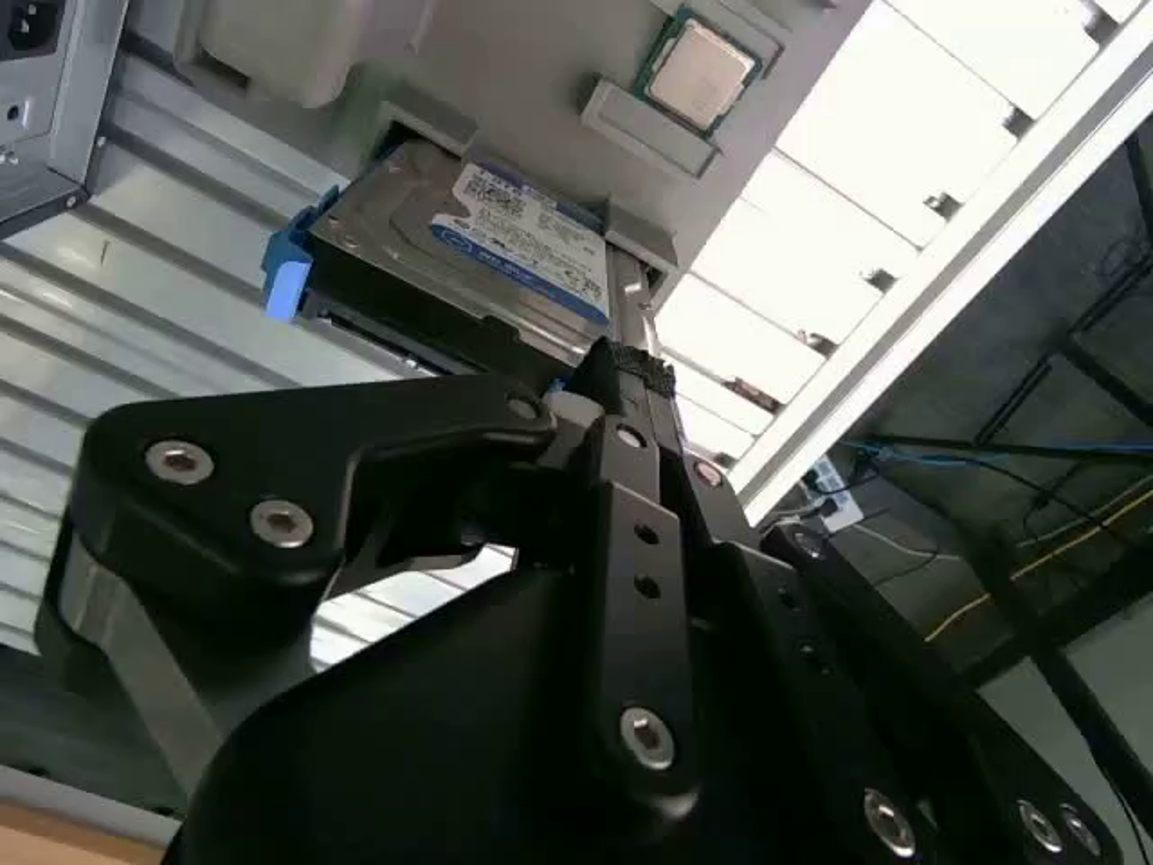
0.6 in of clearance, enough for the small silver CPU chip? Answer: No
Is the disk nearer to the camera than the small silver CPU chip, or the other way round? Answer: The disk
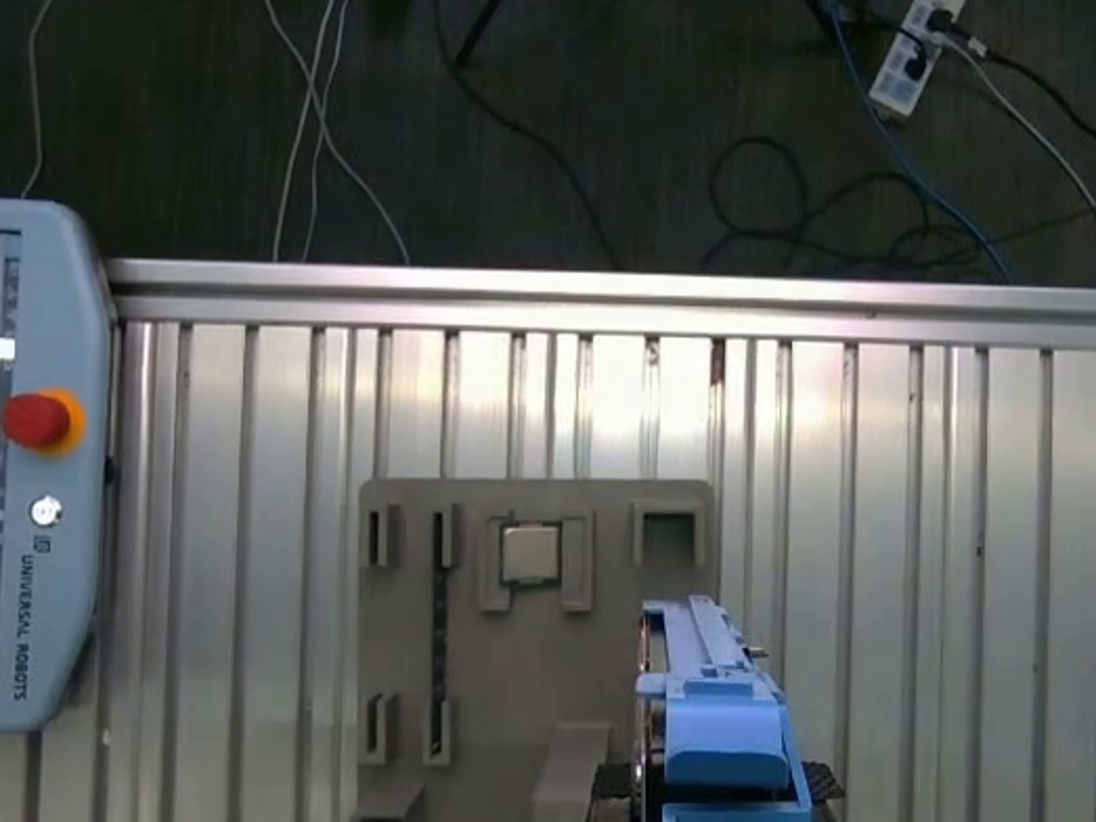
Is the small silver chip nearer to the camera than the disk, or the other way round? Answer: The disk
